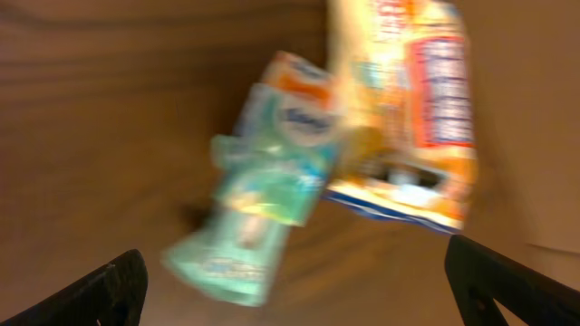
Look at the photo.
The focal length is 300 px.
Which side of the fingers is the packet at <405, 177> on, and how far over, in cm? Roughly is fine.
8 cm right

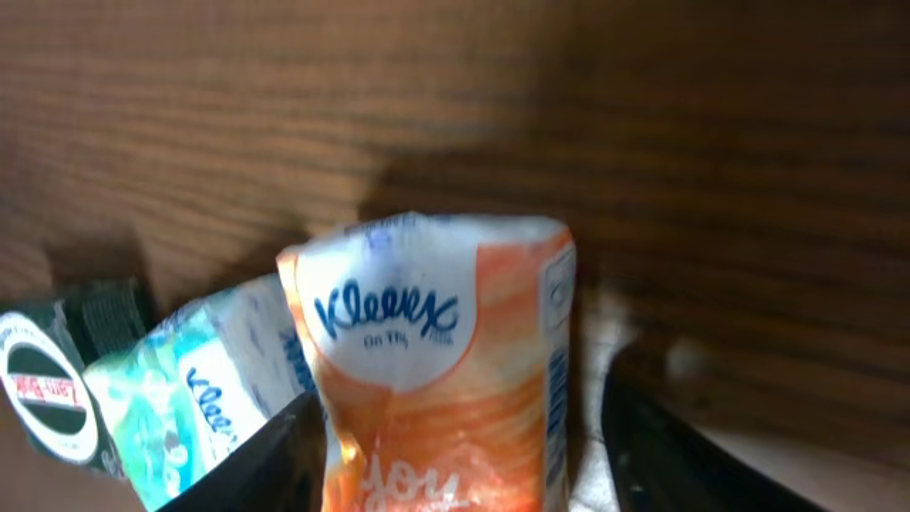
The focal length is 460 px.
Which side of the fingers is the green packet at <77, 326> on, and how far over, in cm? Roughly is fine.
11 cm left

